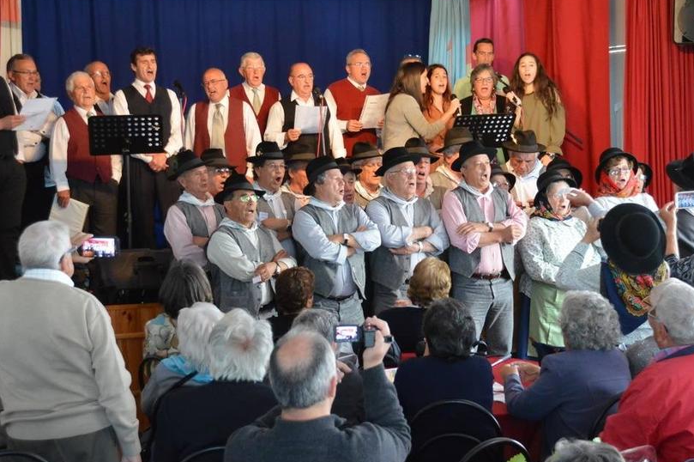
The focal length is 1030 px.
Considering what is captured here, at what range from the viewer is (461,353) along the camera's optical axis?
3.64 meters

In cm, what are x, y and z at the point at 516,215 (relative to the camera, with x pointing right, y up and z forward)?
(103, 10, 617)

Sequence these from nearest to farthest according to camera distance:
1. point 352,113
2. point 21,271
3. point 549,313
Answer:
point 549,313 < point 21,271 < point 352,113

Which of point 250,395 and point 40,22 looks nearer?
point 250,395

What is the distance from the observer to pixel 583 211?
5613 mm

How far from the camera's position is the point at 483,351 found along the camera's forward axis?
4433 mm

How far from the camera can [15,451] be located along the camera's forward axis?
3261mm

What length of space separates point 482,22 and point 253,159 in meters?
4.29

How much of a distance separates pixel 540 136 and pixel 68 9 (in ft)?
14.7

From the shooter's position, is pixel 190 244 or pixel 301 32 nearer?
pixel 190 244

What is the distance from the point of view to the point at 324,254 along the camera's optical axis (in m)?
5.75

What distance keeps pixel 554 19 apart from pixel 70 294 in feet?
21.6

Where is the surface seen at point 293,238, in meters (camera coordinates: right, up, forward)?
(-0.32, -0.04, 6.16)

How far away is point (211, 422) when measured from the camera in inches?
126

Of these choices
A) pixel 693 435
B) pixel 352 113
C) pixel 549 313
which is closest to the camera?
pixel 693 435

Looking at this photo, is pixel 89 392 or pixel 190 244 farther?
pixel 190 244

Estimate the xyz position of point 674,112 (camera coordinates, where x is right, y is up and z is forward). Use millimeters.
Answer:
(2855, 1028, 8870)

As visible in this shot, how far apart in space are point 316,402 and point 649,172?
5.29 metres

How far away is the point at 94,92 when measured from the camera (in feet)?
24.5

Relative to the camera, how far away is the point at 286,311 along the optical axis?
467 cm

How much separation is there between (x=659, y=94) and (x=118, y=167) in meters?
4.63

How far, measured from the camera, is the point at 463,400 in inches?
136

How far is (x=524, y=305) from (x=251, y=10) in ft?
16.6
